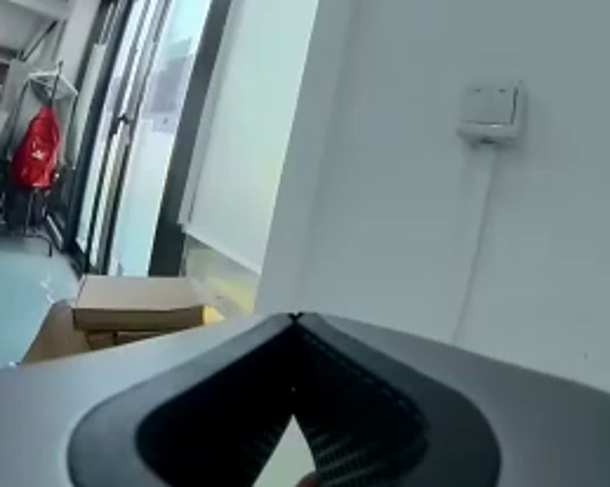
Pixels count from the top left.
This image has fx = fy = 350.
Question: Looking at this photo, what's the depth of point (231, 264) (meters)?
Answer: 1.411 m.

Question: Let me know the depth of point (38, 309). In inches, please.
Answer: 77.1 in.

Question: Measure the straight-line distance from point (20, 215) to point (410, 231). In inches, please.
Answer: 128.1 in.

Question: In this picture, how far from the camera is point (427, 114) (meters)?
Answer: 0.520 m.

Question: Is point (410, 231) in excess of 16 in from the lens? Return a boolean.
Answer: True

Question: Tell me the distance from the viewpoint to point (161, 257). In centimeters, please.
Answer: 162.2 cm.

